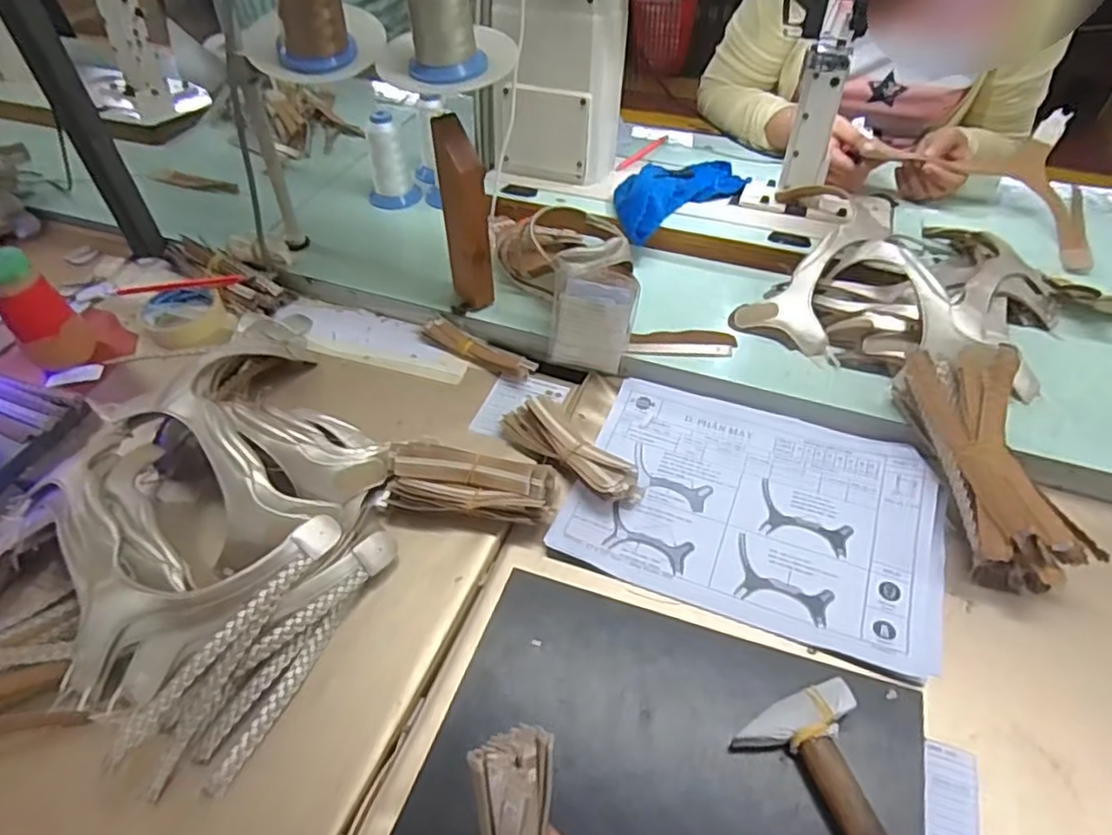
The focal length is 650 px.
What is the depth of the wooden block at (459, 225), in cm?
66.4
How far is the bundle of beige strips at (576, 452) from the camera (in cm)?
59.8
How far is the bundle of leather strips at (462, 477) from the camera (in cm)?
56.6
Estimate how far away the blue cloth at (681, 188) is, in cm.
82.2
